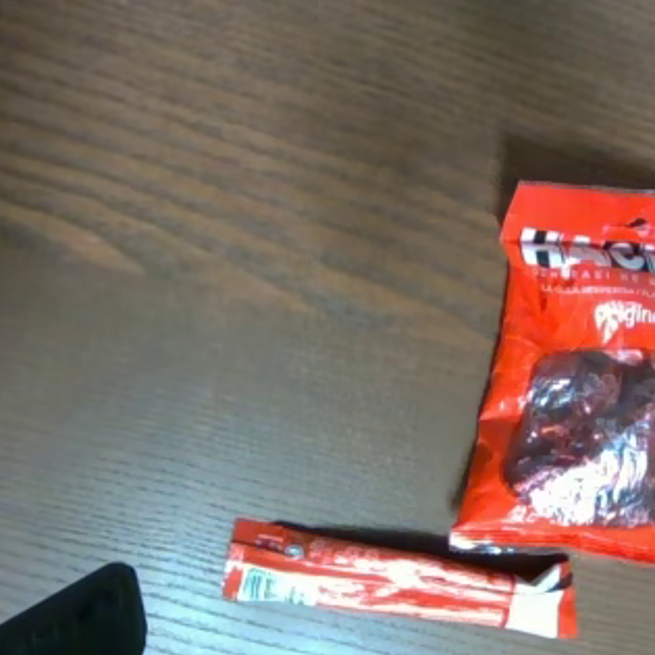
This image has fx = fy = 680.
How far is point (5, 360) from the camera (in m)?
0.275
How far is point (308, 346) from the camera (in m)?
0.292
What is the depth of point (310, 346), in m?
0.292
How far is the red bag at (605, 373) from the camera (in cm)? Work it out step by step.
Actual size: about 15.0 cm
Endpoints: (576, 548), (635, 193)
Size in the image = sqrt((635 - 576)^2 + (548 - 193)^2) = 360 px
Distance from the camera = focal length * actual size / size in the image = 680 * 15.0 / 360 = 28.3 cm
